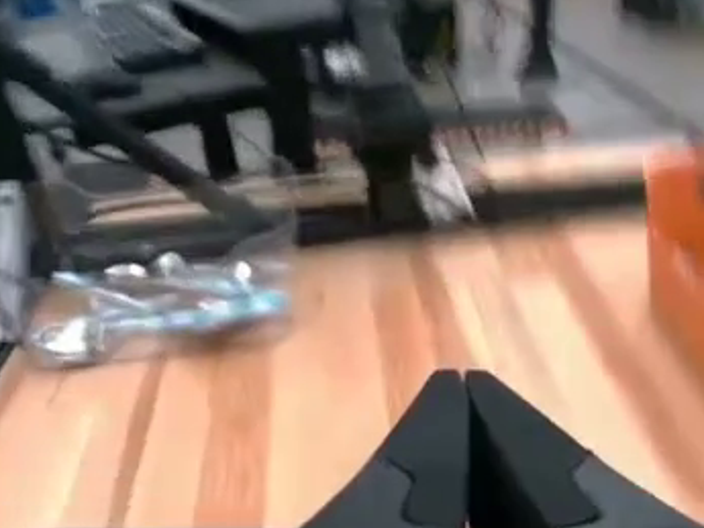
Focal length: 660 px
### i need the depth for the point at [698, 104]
313.4 cm

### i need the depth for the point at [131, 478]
46.9 cm

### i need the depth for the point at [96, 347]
60.3 cm

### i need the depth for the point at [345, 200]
75.5 cm

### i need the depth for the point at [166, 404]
53.3 cm

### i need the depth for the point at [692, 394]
46.2 cm

